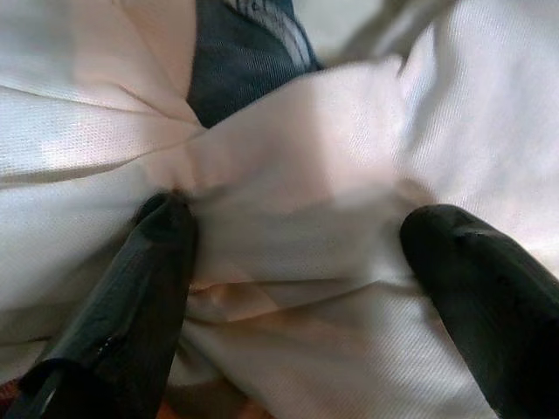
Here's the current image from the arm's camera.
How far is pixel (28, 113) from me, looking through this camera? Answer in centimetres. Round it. approx. 8 cm
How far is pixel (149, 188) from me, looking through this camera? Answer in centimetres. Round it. approx. 9 cm
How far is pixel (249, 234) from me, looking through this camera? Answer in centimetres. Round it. approx. 10 cm
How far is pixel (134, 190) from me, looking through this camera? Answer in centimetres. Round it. approx. 9 cm
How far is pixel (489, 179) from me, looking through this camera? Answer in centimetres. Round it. approx. 10 cm
